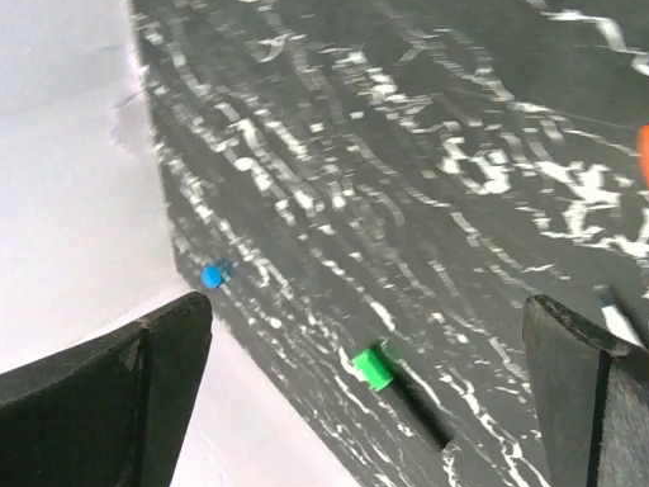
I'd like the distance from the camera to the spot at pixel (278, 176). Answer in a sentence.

The z-distance from the camera to the spot at pixel (278, 176) is 45.9 centimeters.

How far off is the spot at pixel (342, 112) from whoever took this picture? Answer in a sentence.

Relative to the camera, the spot at pixel (342, 112) sits at a depth of 34.5 centimeters.

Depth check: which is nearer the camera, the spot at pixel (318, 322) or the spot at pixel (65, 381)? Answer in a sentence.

Between the spot at pixel (318, 322) and the spot at pixel (65, 381), the lens is nearest to the spot at pixel (65, 381).

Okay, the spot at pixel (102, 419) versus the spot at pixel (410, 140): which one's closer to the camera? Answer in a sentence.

Comparing how far the spot at pixel (102, 419) and the spot at pixel (410, 140) are from the camera, the nearer is the spot at pixel (102, 419).

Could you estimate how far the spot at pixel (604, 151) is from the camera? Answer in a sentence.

From where the picture was taken, the spot at pixel (604, 151) is about 21.4 centimeters away.

